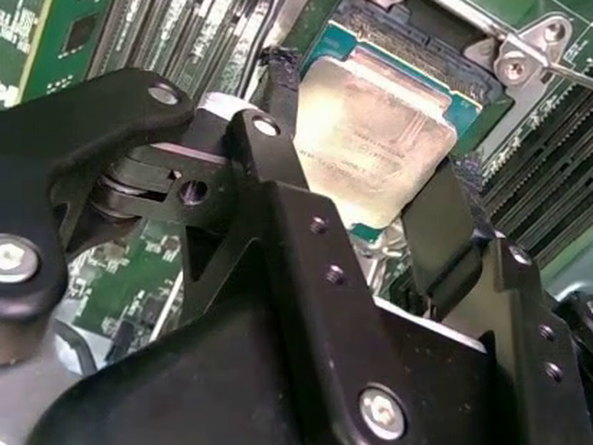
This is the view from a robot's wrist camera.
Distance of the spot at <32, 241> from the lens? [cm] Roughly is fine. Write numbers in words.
Seven centimetres
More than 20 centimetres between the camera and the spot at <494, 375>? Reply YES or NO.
NO
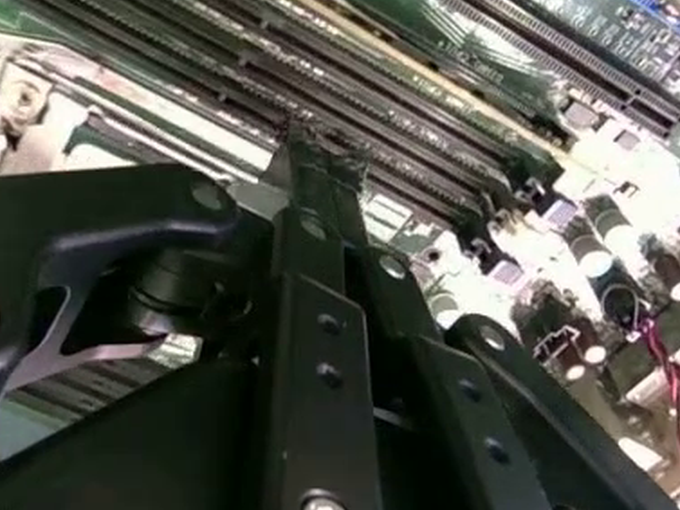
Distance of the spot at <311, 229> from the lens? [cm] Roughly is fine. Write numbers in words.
Twelve centimetres
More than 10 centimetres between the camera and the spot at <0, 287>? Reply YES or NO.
NO
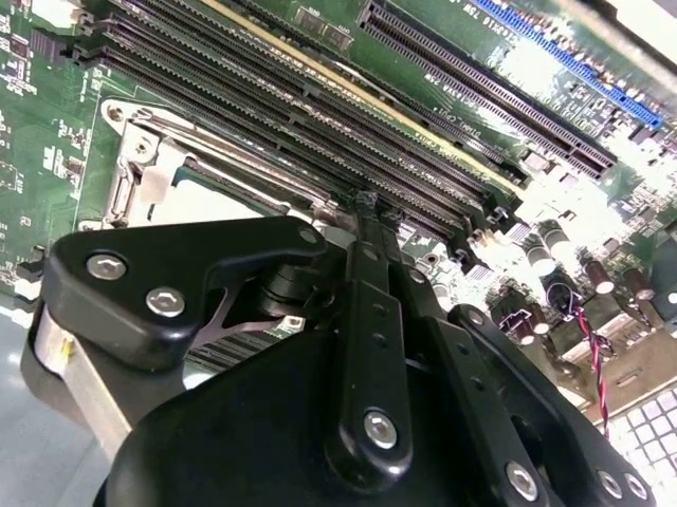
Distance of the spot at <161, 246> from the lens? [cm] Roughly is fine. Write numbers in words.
Eight centimetres
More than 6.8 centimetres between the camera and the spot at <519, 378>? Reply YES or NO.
YES
